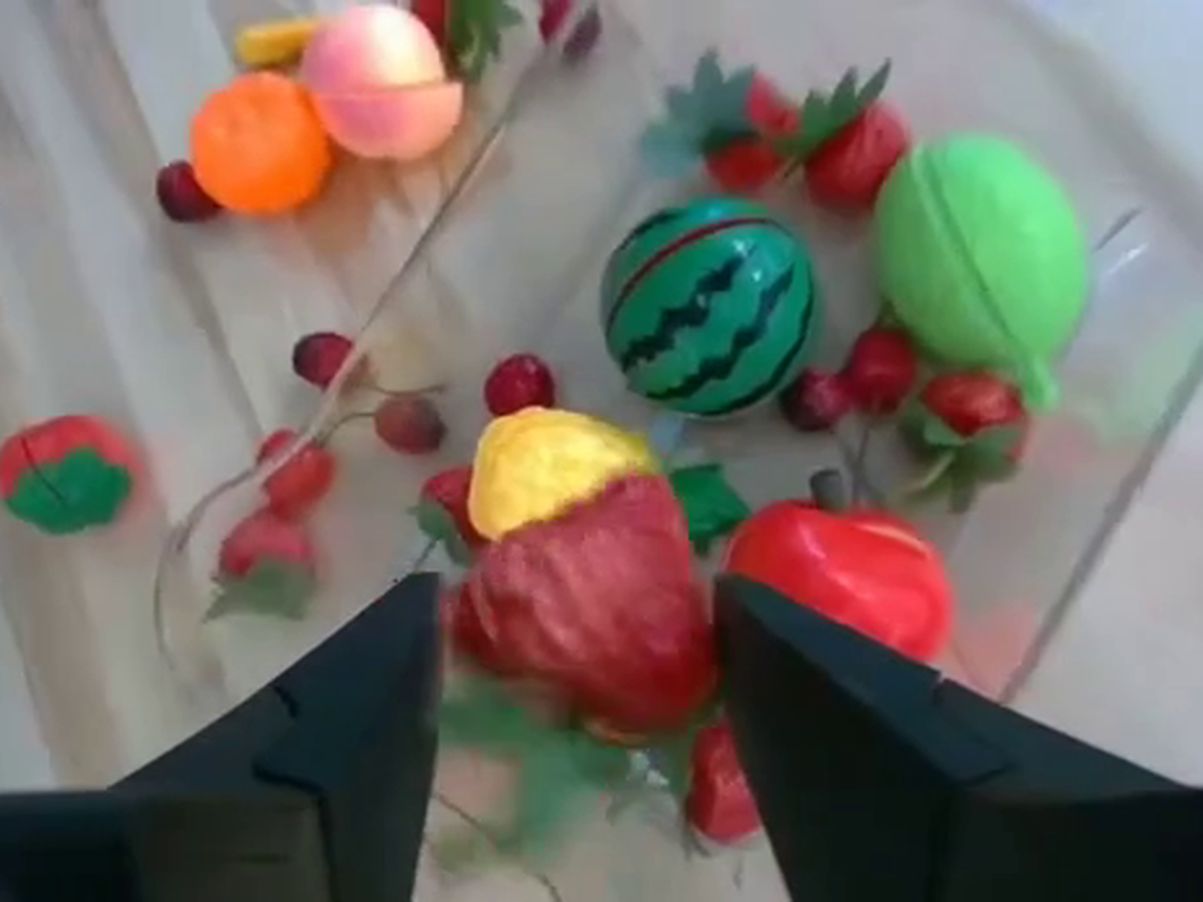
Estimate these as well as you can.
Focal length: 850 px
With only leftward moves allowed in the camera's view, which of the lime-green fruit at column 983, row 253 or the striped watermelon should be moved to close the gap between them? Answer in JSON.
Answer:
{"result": "the lime-green fruit"}
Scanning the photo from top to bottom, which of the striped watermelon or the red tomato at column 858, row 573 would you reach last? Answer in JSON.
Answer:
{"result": "the red tomato"}
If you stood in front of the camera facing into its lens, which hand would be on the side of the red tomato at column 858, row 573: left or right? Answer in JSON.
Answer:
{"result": "left"}
